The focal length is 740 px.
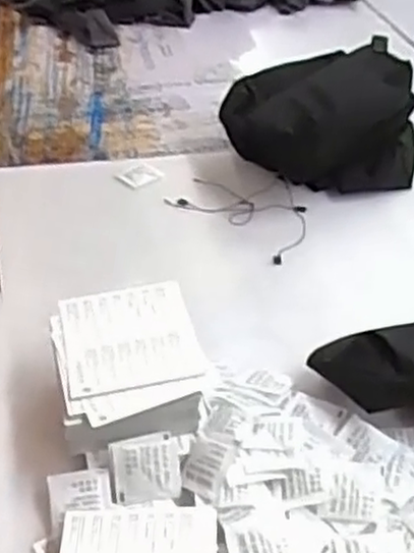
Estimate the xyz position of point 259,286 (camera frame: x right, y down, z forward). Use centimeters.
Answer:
(4.9, 1.0, 68.4)

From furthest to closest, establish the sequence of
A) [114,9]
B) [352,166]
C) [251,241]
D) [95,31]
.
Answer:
[114,9]
[95,31]
[352,166]
[251,241]

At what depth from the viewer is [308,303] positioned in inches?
26.36

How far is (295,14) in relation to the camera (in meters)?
1.371

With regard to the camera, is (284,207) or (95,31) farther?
(95,31)

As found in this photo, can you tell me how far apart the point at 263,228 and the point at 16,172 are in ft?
0.984

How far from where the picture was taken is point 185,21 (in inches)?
51.34

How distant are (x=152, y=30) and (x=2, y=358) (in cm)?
79.3

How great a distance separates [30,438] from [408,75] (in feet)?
1.798

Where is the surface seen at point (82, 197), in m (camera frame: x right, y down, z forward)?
(-0.133, -0.085, 0.814)

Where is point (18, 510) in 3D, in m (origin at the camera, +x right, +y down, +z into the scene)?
(-0.123, 0.152, 0.480)

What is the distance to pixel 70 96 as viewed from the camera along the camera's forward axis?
3.424 ft

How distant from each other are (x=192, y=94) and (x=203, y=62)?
101 mm

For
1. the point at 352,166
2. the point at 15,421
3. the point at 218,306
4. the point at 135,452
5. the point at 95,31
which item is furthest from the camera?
the point at 95,31

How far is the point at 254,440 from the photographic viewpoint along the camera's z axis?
0.497 metres

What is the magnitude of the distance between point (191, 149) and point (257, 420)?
1.548ft

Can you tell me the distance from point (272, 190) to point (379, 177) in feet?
0.386

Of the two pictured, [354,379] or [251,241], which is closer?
[354,379]

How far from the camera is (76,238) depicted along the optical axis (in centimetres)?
74.9

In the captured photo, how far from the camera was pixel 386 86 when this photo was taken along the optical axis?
2.625 feet

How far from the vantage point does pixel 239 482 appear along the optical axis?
0.474m

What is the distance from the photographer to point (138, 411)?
481 mm
